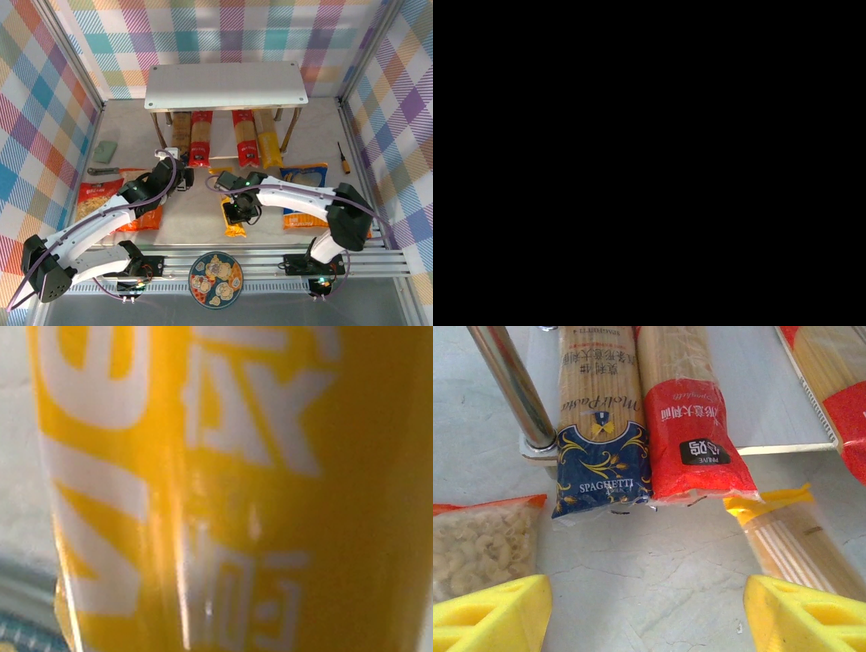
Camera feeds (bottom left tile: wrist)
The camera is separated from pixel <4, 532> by eighteen centimetres.
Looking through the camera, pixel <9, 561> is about nineteen centimetres away.
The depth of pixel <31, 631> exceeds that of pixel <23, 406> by four centimetres.
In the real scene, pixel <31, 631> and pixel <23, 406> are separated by eight centimetres, point to point.
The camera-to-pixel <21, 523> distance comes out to eighteen centimetres.
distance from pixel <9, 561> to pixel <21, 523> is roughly two centimetres
